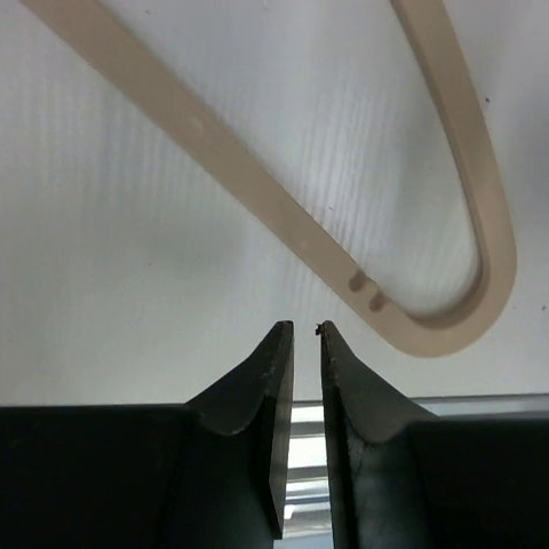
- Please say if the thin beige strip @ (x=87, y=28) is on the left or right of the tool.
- To reach the thin beige strip @ (x=87, y=28), the hand has to go left.
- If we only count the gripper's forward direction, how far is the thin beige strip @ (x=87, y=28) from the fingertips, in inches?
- In the pointing direction, the distance still to close between the jaws and the thin beige strip @ (x=87, y=28) is 2.7 in.
